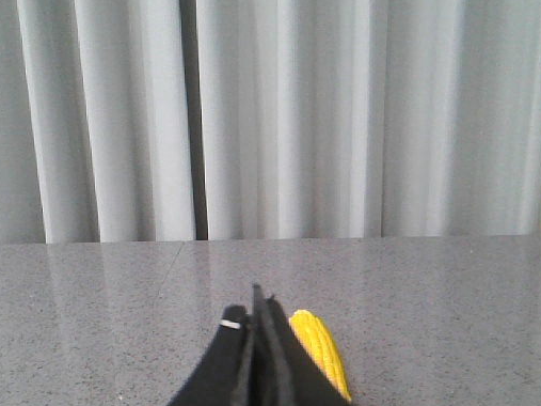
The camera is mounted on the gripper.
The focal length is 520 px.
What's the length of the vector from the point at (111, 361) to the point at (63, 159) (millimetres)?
Approximately 426 millimetres.

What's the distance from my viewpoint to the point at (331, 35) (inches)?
29.6 inches or so.

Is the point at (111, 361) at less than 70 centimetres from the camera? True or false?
True.

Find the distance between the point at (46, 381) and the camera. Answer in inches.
I'd estimate 17.9 inches.

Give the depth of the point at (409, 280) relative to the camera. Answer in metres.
0.651 metres from the camera.

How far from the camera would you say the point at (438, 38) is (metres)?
It's roughly 0.753 metres from the lens.

